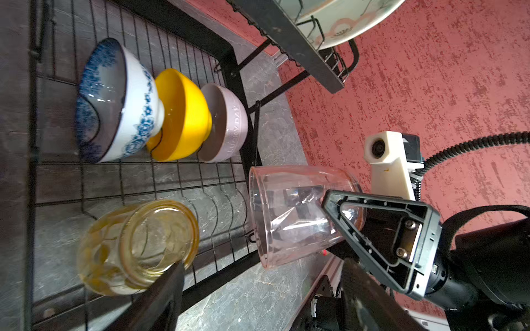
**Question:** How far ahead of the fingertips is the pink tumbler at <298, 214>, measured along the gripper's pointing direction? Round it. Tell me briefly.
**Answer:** About 0.05 meters.

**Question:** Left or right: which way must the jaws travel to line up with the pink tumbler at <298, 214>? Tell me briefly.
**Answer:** Hmm, right.

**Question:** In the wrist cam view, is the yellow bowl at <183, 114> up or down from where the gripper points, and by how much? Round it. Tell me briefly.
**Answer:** Estimate: 0.04 meters up.

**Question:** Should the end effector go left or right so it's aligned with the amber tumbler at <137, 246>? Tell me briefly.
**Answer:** Hmm, left.

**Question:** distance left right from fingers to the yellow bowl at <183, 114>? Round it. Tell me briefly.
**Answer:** 0.09 meters left, approximately.

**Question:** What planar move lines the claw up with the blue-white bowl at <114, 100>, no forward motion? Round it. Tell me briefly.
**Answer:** 0.18 meters left and 0.05 meters up.

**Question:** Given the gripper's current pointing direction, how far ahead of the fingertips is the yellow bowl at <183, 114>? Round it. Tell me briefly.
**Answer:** 0.15 meters in the pointing direction.

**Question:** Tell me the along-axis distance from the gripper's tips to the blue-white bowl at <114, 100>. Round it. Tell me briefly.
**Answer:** 0.18 meters.

